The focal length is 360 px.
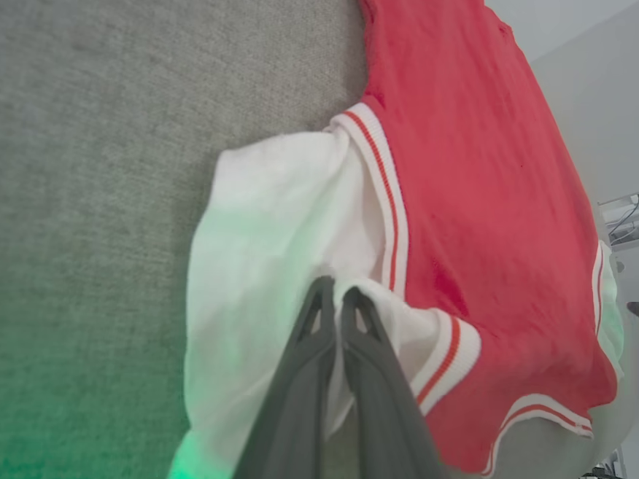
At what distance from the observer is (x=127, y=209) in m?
0.087

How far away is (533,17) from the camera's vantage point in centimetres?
59.5

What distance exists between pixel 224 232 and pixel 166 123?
3.3 cm

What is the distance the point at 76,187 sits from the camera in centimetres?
8.1

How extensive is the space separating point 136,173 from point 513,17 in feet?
2.442

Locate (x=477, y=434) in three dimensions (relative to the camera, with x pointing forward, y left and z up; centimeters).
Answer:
(15.7, -7.0, -8.7)

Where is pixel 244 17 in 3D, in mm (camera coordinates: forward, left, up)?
(117, 25, 74)

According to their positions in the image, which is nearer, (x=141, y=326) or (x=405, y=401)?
(x=405, y=401)

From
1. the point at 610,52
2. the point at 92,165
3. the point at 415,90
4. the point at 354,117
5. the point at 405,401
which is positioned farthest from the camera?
the point at 610,52

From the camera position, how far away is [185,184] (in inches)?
3.78

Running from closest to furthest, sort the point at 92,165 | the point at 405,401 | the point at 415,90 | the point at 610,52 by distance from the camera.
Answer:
the point at 405,401 < the point at 92,165 < the point at 415,90 < the point at 610,52

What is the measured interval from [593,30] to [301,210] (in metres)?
0.818

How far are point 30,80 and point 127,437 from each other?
0.267 ft

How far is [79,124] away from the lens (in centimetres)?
8.3

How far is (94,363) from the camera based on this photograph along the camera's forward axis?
3.15 inches

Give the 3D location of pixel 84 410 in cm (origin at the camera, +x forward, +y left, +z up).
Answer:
(7.8, 4.9, -3.6)

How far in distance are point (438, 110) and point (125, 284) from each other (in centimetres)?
15.4

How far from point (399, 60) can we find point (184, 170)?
11.2 centimetres

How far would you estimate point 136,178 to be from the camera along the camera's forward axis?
0.089 metres

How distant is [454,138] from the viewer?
0.182 metres

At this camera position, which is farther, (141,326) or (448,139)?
(448,139)

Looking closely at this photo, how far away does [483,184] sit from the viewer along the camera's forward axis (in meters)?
0.195

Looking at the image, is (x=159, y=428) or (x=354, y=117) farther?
(x=354, y=117)
